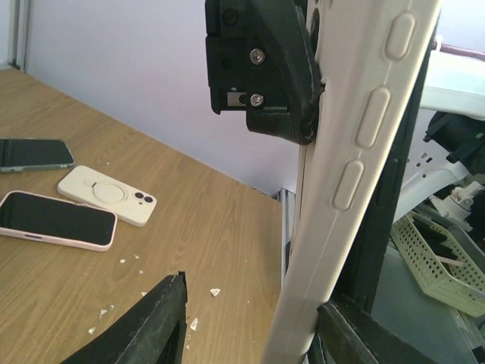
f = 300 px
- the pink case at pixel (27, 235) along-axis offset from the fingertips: 9.8 inches
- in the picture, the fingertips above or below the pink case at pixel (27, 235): below
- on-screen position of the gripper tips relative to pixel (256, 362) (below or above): above
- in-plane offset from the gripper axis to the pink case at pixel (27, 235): 11.1 inches to the left; 6.1 inches down
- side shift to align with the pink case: 11.1 inches to the left
